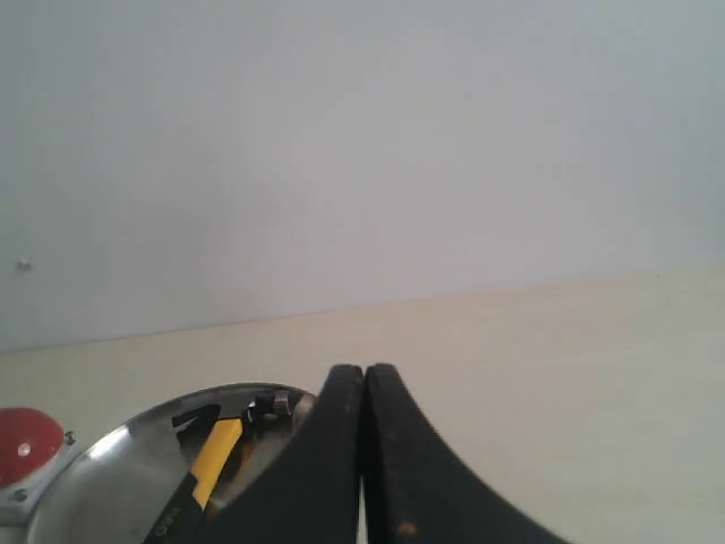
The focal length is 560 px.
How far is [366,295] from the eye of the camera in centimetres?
78.2

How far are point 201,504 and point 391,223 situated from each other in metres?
0.403

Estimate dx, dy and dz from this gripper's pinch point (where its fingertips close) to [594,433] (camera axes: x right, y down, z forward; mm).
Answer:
(201, 125, 368)

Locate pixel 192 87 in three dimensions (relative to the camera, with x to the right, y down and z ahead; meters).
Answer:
(-0.200, -0.194, 0.670)

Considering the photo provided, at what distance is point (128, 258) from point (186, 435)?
28.5cm

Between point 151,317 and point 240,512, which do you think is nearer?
point 240,512

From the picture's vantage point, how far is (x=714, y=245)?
73.2cm

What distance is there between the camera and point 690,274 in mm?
726

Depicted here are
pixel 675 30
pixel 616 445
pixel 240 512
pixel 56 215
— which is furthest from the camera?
pixel 56 215

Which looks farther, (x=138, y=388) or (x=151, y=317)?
(x=151, y=317)

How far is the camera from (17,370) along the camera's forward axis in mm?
732

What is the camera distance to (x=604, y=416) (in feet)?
1.659

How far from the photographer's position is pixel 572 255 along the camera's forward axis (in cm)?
74.5

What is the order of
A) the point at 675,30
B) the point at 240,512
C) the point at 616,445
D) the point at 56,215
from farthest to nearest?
1. the point at 56,215
2. the point at 675,30
3. the point at 616,445
4. the point at 240,512

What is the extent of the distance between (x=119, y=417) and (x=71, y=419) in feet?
0.177

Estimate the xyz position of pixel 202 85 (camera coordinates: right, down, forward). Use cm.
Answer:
(-18.8, -19.6, 66.9)

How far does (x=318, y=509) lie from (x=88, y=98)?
0.722 metres

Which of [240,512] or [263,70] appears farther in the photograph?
[263,70]

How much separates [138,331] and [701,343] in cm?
70.3

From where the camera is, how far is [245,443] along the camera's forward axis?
0.562 metres

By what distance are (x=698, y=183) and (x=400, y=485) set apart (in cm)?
75.6

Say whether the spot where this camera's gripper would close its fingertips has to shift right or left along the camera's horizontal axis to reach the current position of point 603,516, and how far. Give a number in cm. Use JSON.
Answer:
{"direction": "right", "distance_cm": 17.4}

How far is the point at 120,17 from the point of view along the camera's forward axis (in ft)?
2.103

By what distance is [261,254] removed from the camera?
76.2 cm

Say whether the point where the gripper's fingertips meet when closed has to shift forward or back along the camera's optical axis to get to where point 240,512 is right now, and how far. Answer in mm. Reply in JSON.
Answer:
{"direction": "back", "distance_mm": 54}

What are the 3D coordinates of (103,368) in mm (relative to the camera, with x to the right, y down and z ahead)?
(-321, 148, 706)

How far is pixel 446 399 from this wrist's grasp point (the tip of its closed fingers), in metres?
0.460
